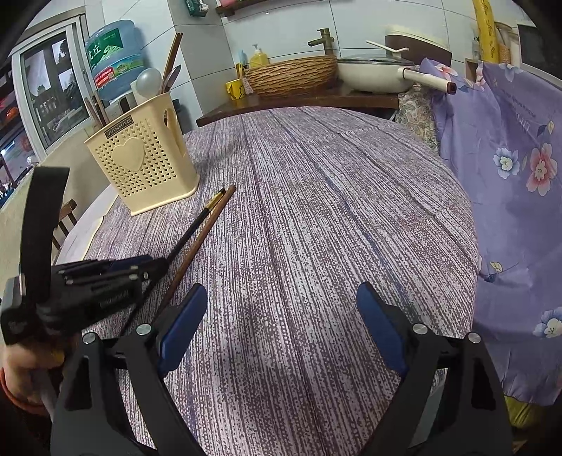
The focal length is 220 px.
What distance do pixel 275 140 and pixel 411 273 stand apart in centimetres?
32.3

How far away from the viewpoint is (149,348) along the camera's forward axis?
0.198 ft

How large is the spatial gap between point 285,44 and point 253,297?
3.898ft

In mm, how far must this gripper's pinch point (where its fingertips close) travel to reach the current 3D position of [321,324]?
40

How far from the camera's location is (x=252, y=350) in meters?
0.13

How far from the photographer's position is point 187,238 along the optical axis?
22.5 centimetres

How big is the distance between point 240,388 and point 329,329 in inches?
2.87

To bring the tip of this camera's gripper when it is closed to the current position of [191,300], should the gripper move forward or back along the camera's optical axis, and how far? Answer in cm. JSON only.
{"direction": "back", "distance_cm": 3.5}

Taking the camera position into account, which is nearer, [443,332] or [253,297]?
[443,332]

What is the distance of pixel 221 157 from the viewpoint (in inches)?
14.66

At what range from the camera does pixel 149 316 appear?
16.1 centimetres

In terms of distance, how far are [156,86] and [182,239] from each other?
19.3cm

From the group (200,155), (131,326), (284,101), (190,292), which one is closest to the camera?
(190,292)

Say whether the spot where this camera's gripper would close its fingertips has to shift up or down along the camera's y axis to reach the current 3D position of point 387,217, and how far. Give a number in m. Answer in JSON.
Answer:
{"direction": "up", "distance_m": 0.045}

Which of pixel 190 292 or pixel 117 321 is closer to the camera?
pixel 190 292

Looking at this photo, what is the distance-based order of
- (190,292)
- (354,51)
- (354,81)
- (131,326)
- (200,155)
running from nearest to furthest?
1. (190,292)
2. (131,326)
3. (200,155)
4. (354,81)
5. (354,51)

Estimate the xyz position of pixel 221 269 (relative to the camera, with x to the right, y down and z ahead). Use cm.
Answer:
(-5.5, 3.9, 18.8)

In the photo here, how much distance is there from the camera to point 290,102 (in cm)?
64.4

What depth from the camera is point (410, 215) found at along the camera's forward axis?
0.18 meters

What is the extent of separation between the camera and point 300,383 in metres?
0.11

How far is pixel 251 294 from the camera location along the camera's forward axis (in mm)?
163

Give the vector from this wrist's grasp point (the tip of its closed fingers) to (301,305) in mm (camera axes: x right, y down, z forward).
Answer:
(13, 20, 20)

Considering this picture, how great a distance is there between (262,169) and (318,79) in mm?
581

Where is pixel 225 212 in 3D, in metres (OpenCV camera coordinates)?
(-0.066, -0.017, 0.248)

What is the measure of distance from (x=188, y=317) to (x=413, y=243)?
17.5cm

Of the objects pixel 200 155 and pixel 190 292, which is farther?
pixel 200 155

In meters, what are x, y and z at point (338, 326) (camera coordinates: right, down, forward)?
(0.038, 0.067, 0.131)
